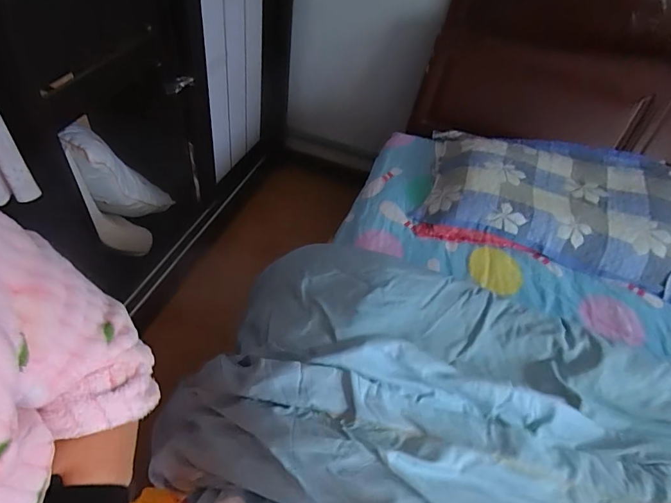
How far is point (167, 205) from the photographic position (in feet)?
5.104

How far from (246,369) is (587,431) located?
1.849 ft

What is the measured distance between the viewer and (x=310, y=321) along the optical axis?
32.69 inches

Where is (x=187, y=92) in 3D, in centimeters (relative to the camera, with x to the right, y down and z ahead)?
(-45.1, -48.1, 124.5)

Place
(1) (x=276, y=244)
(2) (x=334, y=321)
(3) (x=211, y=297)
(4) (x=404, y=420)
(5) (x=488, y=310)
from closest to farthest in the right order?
(4) (x=404, y=420), (2) (x=334, y=321), (5) (x=488, y=310), (3) (x=211, y=297), (1) (x=276, y=244)

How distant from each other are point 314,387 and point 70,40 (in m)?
0.924

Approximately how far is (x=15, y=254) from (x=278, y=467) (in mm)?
426

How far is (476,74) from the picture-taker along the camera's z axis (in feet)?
4.737

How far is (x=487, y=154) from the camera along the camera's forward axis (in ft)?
4.220

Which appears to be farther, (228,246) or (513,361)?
(228,246)

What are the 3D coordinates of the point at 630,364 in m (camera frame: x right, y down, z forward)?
(0.531, 0.208, 0.894)

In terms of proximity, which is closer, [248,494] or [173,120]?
[248,494]

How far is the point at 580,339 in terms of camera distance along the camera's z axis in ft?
2.973

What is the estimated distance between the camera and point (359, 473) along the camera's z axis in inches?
20.65

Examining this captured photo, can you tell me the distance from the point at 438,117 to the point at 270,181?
73.2 centimetres

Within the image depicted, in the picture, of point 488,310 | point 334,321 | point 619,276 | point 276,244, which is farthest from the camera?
point 276,244

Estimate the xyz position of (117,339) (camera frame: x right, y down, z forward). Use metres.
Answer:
(-0.163, 0.066, 0.303)

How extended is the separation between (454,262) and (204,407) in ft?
2.339

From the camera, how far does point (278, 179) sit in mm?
1865

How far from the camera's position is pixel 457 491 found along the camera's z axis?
562 millimetres

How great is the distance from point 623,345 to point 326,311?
0.568 metres

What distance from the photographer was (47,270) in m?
0.241
